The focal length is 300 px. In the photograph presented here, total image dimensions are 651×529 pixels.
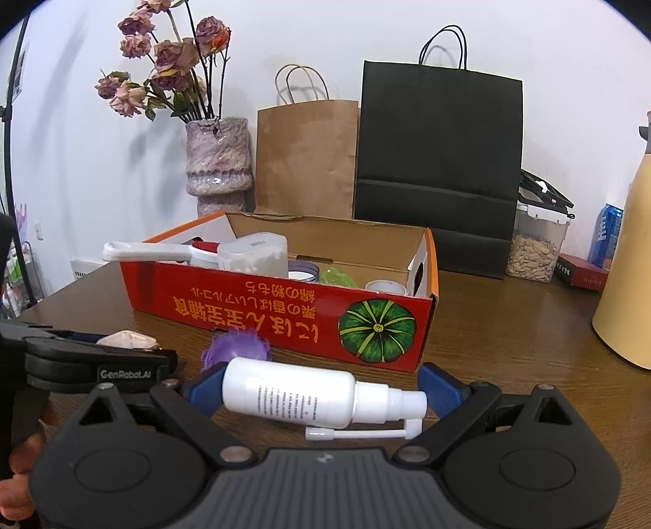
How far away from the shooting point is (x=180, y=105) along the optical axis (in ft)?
1.475

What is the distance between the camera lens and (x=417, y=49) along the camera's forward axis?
0.402 m

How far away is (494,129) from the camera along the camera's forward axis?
1.133 feet

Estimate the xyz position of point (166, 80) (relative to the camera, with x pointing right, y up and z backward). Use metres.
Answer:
(-0.267, 0.355, -0.355)

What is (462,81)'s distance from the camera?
0.334 metres

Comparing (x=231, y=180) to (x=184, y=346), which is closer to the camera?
(x=184, y=346)

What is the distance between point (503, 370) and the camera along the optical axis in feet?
0.771

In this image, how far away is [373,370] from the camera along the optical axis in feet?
0.791

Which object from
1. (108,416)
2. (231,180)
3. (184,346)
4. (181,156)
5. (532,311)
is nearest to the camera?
(108,416)

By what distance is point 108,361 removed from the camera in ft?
0.366

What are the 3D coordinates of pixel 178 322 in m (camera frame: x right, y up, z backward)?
(-0.158, -0.030, -0.292)

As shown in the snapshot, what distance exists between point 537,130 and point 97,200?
121.7 centimetres

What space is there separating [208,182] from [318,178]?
0.200 metres

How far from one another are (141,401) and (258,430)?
0.122 meters

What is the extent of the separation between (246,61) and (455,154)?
0.476 m

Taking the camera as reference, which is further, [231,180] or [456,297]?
[231,180]

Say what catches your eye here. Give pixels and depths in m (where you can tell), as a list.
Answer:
- seed jar (537, 244): 0.401 m
- cream jug (627, 265)
- white lint brush (155, 252): 0.260 m
- vase (218, 159): 0.480 m
- brown bag (307, 159): 0.487 m
- red cardboard box (285, 318): 0.244 m

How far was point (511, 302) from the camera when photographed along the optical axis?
35.5 centimetres
